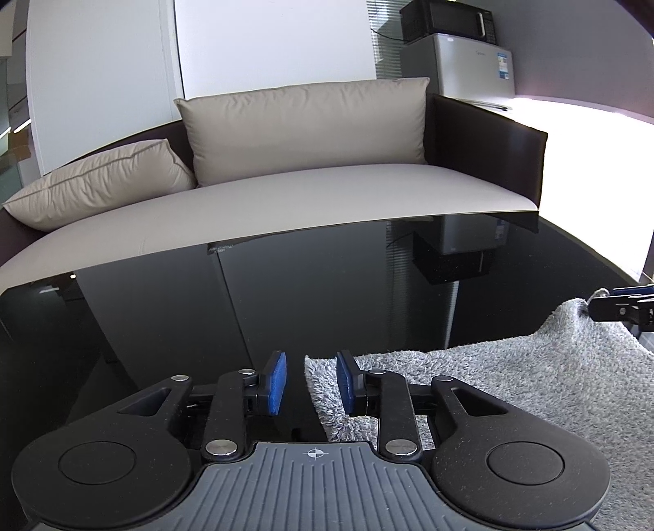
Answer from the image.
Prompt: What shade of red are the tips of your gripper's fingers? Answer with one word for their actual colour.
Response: Blue

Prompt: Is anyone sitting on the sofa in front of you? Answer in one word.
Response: No

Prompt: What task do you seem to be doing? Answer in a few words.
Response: Handling a towel, perhaps folding it

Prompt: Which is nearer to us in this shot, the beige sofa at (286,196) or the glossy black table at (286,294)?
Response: The glossy black table

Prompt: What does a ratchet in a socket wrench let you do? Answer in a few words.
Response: Turn a fastener without repositioning the wrench

